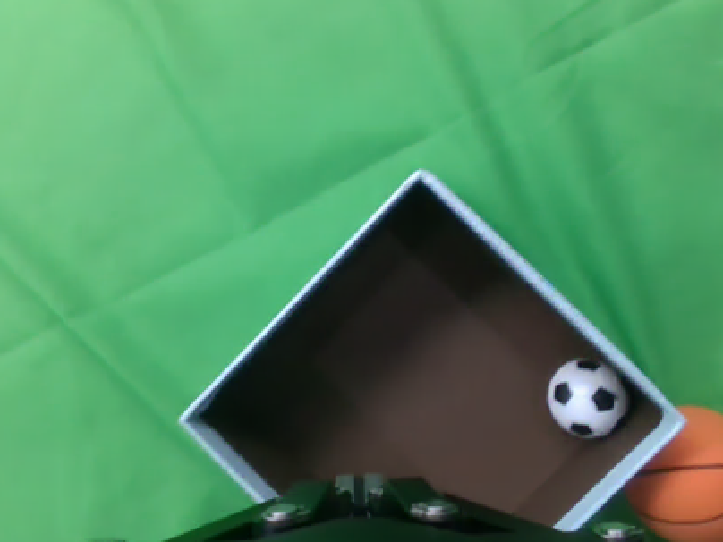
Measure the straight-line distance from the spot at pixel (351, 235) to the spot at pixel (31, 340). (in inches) 7.0
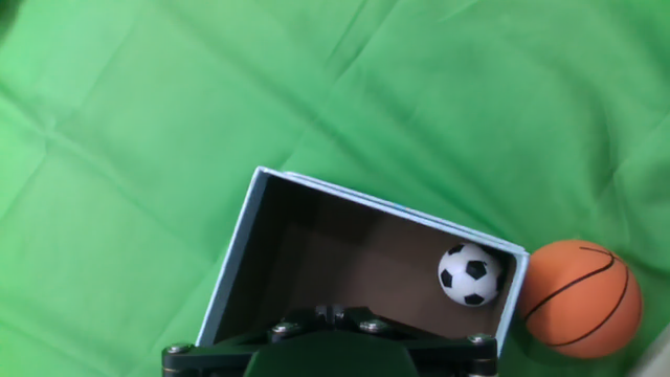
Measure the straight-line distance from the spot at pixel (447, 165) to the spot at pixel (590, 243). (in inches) 3.7
